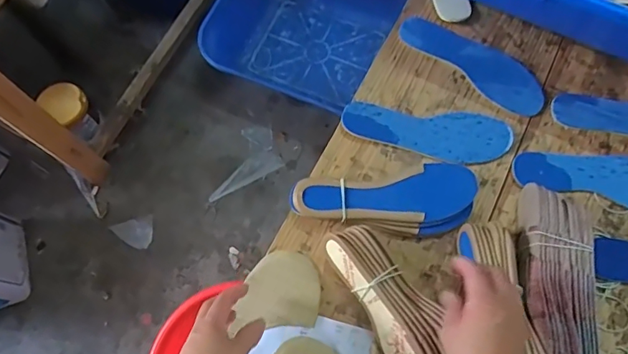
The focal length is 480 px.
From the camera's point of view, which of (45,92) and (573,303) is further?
(45,92)

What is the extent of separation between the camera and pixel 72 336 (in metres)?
1.28

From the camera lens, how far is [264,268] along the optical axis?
609 millimetres

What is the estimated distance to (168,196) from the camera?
1390 mm

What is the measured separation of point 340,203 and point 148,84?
1.01 metres

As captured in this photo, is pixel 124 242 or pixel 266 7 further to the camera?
pixel 266 7

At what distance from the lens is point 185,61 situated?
5.102 feet

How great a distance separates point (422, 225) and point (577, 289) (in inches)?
7.34

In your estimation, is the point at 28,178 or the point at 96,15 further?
the point at 96,15

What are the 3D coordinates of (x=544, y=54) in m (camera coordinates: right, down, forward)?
(0.350, -0.185, 0.720)

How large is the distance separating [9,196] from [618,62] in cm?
157.2

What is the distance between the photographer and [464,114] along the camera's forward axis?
686mm

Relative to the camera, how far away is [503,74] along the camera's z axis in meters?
0.70

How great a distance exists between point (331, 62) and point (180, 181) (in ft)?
2.00

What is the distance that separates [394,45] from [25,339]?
122.7 centimetres

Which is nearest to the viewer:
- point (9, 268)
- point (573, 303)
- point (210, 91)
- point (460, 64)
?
point (573, 303)

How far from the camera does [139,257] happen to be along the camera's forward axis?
135.2cm

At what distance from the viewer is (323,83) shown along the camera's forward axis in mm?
1524

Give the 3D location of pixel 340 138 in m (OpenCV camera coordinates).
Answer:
(0.038, -0.056, 0.680)

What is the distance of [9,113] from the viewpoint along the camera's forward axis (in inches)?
40.21

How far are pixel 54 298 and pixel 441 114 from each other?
1.19 meters

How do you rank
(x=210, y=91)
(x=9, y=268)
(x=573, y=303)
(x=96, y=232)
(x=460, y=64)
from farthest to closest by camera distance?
(x=210, y=91) > (x=96, y=232) > (x=9, y=268) > (x=460, y=64) > (x=573, y=303)

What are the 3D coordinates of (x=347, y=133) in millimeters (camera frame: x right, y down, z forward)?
(49, -62, 680)
